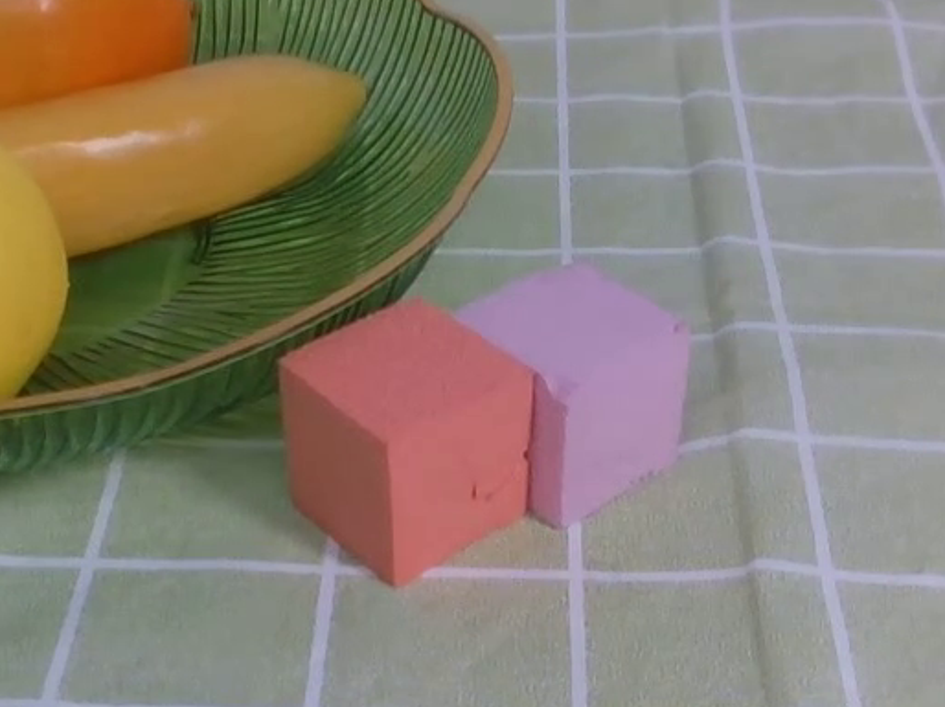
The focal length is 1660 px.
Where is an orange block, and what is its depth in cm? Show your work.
Position in the image: (407, 403)
Edge pixels: (292, 501), (525, 367)
Size in the image = sqrt((525 - 292)^2 + (501 - 367)^2) = 269 px
Physical size ≈ 5.4 cm
Distance from the camera = focal length * physical size / size in the image = 1660 * 5.4 / 269 = 33.3 cm
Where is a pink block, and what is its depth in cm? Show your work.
Position in the image: (563, 320)
Edge pixels: (553, 270), (633, 486)
Size in the image = sqrt((633 - 553)^2 + (486 - 270)^2) = 230 px
Physical size ≈ 4.6 cm
Distance from the camera = focal length * physical size / size in the image = 1660 * 4.6 / 230 = 33.2 cm
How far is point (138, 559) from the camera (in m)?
0.330
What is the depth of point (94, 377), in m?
0.374
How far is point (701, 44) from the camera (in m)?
0.485
